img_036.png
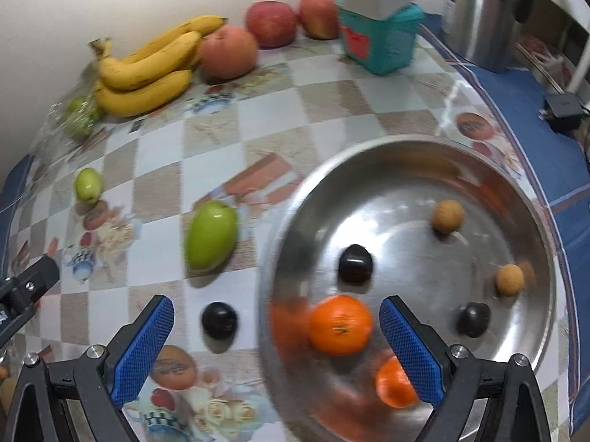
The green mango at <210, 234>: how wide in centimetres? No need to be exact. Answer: 4 centimeters
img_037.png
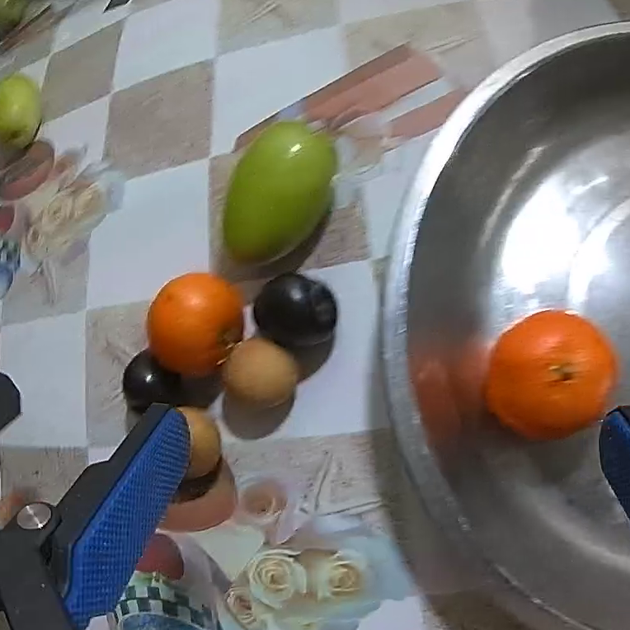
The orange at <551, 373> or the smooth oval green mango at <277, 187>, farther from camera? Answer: The smooth oval green mango
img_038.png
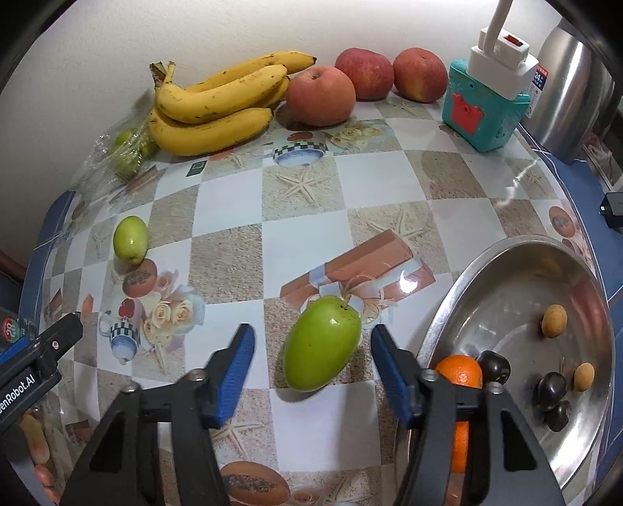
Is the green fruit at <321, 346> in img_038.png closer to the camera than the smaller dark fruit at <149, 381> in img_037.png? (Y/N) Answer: Y
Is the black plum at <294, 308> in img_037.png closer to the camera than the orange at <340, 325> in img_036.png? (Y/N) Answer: N
